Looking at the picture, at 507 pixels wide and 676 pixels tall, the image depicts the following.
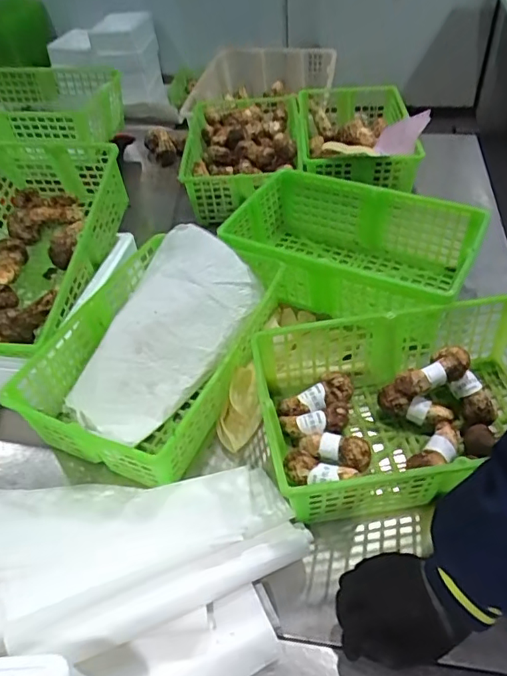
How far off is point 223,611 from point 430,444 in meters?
0.28

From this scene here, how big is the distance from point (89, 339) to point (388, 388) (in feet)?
1.25

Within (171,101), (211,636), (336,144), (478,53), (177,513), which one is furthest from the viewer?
(478,53)

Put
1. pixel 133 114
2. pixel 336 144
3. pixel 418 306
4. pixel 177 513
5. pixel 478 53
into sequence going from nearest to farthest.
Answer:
pixel 177 513 < pixel 418 306 < pixel 336 144 < pixel 133 114 < pixel 478 53

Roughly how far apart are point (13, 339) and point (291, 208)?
474 millimetres

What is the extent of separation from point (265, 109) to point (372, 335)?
2.165 ft

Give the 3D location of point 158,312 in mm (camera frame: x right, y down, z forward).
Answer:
(-124, -33, 691)

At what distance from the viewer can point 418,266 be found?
0.82 meters

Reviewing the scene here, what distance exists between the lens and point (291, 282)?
766 millimetres

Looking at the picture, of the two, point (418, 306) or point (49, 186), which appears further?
point (49, 186)

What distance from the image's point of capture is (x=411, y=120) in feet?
3.13

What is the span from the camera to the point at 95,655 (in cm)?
44.8

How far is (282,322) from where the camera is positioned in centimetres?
74.3

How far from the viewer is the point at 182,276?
2.356 ft

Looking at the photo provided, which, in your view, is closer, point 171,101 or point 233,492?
point 233,492

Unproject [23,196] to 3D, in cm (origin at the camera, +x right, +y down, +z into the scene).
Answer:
(-35.3, -21.7, 81.2)

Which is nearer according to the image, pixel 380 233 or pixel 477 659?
pixel 477 659

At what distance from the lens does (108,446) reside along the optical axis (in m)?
0.53

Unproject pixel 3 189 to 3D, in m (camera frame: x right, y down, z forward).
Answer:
(-0.384, -0.228, 0.815)

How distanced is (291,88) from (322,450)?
1.23m

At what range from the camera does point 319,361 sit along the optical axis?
2.193 ft

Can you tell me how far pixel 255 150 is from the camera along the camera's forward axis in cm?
96.2

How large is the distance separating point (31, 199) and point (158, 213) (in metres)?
0.28
